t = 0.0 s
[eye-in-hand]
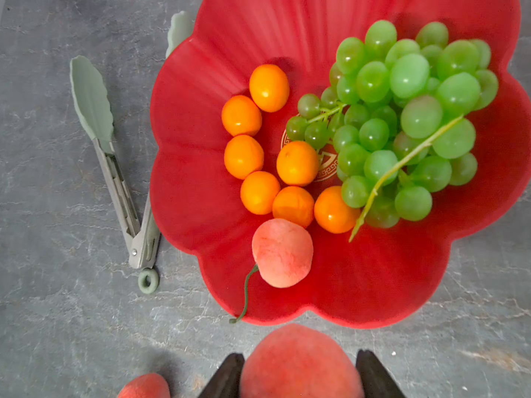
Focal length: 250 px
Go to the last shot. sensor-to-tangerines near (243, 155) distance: 197 mm
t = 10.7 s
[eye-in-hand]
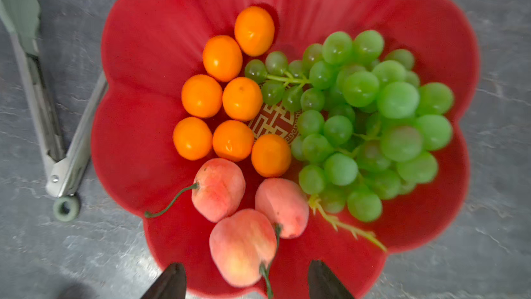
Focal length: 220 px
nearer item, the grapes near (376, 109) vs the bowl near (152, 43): the grapes
